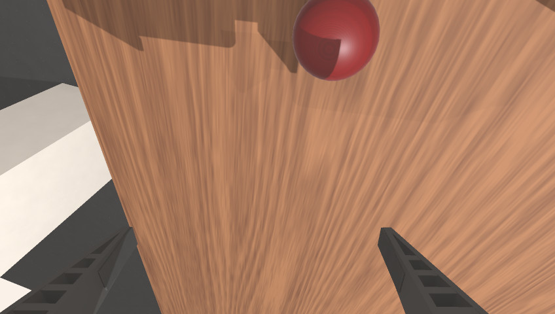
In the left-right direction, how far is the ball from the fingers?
Something like 32mm right.
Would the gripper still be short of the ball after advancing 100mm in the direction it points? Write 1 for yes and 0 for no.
0
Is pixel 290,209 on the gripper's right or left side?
Easy: right.
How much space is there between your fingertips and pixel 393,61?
roughly 125mm
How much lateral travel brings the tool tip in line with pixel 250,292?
That's 32mm left.
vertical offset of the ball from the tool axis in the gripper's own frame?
Around 65mm up, I think.
